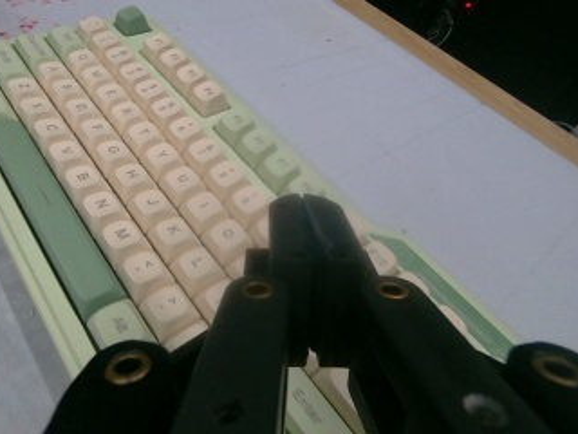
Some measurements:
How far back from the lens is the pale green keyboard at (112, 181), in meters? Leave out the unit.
0.180
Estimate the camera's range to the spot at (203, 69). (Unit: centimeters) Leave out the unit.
23.7
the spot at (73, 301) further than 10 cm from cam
Yes.
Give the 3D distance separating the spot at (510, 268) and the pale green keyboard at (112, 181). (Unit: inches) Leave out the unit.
9.2
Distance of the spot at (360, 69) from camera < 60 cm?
Yes.
